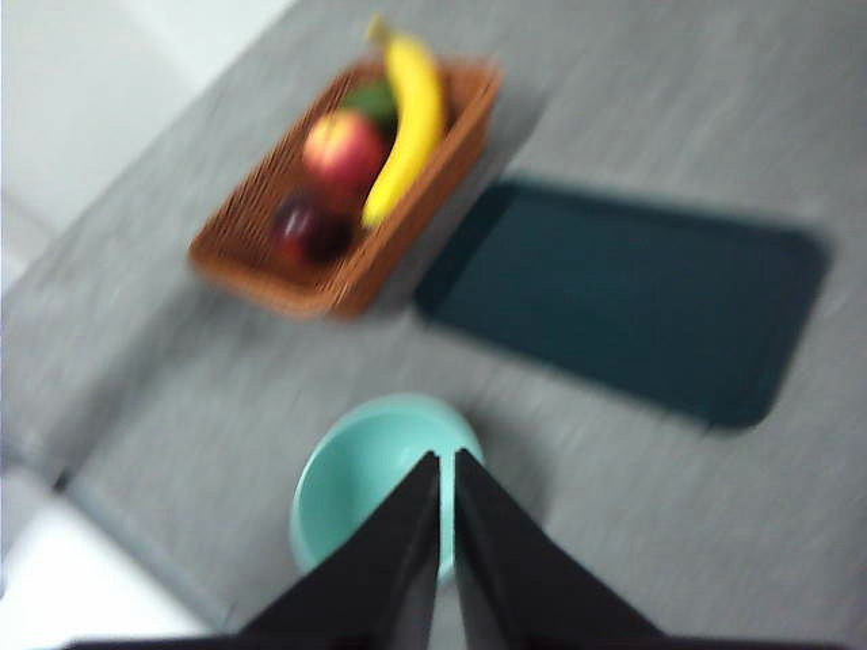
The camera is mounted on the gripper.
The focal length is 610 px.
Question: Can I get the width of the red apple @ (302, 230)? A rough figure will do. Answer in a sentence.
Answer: For the red apple @ (302, 230), the width is 62 millimeters.

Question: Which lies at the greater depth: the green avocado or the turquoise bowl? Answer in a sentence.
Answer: As for the green avocado and the turquoise bowl, the farther away is the green avocado.

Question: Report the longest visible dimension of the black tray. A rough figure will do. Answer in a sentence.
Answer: At its longest, the black tray measures roughly 265 millimeters.

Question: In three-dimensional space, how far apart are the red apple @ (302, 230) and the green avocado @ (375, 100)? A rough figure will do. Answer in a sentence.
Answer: The distance of the red apple @ (302, 230) from the green avocado @ (375, 100) is about 157 millimeters.

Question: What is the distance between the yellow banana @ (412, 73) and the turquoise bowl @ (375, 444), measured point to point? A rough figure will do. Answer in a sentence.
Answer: Measured in 3D, the distance from the yellow banana @ (412, 73) to the turquoise bowl @ (375, 444) is 336 millimeters.

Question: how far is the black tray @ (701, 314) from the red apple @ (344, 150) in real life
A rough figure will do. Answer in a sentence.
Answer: The segment joining the red apple @ (344, 150) and the black tray @ (701, 314) has a length of 323 millimeters.

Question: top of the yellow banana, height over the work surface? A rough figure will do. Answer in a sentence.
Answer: The top of the yellow banana is 88 millimeters above the work surface.

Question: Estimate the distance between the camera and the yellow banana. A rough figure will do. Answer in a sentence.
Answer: The distance from the camera to the yellow banana is 547 millimeters.

